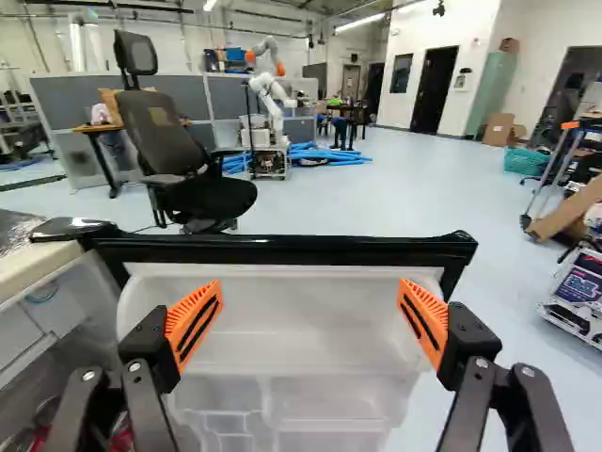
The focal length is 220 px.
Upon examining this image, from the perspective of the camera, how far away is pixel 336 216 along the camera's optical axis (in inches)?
83.00

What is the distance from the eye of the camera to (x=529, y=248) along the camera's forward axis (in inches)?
67.06

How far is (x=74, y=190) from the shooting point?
2661 mm

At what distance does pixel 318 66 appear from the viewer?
290.22 inches

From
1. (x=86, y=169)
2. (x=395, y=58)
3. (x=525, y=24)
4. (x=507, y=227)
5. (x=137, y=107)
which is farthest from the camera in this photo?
(x=395, y=58)

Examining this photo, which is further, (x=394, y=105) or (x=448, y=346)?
(x=394, y=105)

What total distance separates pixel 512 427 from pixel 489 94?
7572mm

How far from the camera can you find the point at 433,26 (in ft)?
18.687

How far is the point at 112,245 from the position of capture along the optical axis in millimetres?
267

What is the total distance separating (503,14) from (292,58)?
587.4 centimetres

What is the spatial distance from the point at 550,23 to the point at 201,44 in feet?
28.567

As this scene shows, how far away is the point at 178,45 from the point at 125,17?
4.144 ft

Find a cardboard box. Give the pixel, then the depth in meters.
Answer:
[497,129], 5.047 meters

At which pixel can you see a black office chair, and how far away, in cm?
(167, 131), 125.4 cm

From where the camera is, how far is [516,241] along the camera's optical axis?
1.780m

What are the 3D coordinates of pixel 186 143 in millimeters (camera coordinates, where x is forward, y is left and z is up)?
(1365, 760, 566)

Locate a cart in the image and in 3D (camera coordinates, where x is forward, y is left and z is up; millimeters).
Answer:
[270, 162], at (2952, 531, 968)

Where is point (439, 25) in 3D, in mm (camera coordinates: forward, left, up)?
(5555, -3294, 5370)

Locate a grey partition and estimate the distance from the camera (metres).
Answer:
[58,99], 2.172 metres

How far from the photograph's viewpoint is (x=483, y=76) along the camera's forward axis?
16.999 feet

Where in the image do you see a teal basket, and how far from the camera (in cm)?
(526,160), 313.5 cm

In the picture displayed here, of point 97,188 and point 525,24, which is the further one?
point 525,24
